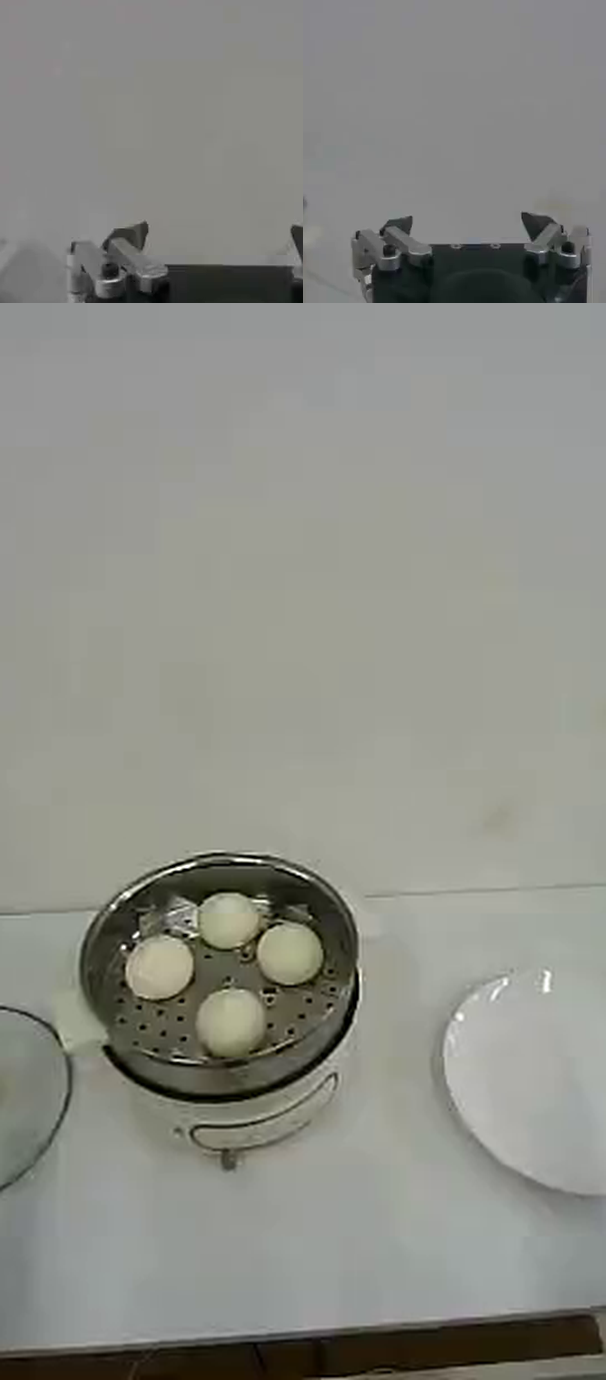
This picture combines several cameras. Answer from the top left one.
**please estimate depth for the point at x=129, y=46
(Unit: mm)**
612

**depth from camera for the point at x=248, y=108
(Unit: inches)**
23.6

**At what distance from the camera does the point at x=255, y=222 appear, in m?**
0.638

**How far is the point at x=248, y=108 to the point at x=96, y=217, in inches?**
13.1

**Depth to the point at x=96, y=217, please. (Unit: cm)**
68.2

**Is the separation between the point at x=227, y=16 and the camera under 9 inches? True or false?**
false

